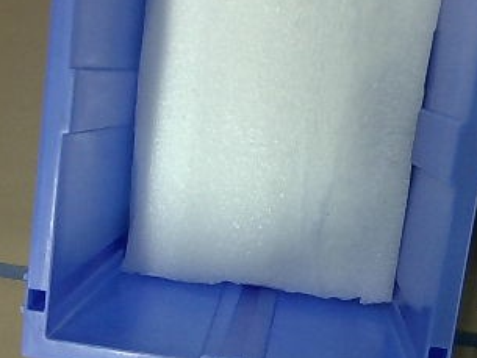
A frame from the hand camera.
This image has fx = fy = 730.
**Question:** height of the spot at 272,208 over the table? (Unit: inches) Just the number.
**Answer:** 1.2

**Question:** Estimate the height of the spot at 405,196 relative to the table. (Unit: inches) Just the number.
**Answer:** 1.2

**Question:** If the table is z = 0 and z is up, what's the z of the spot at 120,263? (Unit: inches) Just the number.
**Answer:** 1.1

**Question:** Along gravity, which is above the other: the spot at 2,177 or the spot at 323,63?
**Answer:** spot at 323,63

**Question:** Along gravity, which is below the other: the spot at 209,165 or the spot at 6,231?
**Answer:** spot at 6,231

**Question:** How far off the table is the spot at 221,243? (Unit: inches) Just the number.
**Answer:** 1.3

